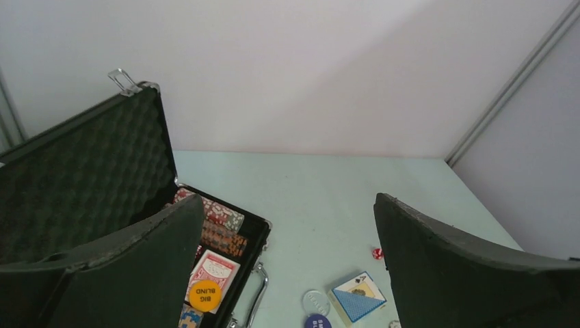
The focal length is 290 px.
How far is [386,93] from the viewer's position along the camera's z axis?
2.481 feet

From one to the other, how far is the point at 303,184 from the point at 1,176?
54.9cm

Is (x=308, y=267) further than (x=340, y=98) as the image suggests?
No

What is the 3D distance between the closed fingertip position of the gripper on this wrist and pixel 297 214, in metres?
0.518

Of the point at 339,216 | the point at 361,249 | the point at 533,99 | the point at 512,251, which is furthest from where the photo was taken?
the point at 533,99

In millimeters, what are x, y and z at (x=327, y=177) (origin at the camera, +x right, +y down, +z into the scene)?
(95, 32, 781)

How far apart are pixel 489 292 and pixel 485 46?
0.866 meters

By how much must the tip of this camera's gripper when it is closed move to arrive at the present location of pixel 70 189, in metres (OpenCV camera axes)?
(-0.279, 0.013, 0.219)

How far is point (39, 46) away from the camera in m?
0.499

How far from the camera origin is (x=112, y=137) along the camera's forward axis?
1.348ft

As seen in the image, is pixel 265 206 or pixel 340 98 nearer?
pixel 265 206

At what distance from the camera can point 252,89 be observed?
2.153ft

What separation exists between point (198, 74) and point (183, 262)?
0.552 meters

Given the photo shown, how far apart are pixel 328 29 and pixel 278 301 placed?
0.532m

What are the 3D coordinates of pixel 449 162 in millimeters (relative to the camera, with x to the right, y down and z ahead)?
(556, -10, 1028)

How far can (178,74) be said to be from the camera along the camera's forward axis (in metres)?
0.591

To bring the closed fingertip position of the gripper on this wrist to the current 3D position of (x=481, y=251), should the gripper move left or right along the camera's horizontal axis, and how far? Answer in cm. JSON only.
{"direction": "right", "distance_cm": 5.1}

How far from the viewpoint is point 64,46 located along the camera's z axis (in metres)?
0.508

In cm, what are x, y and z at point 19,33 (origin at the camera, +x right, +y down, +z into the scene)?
(-44.7, -21.6, 48.0)

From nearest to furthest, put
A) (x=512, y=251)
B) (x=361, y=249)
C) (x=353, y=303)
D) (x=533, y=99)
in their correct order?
(x=512, y=251)
(x=353, y=303)
(x=361, y=249)
(x=533, y=99)

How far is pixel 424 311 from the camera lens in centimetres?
9.5

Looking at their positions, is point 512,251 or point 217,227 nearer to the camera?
point 512,251

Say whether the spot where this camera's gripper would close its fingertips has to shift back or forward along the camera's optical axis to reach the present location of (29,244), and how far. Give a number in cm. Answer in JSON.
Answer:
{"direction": "forward", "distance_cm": 18.5}

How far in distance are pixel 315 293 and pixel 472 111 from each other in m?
0.740

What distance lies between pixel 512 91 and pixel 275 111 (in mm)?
694

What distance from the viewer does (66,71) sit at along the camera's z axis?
1.757ft

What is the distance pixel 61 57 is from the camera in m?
0.519
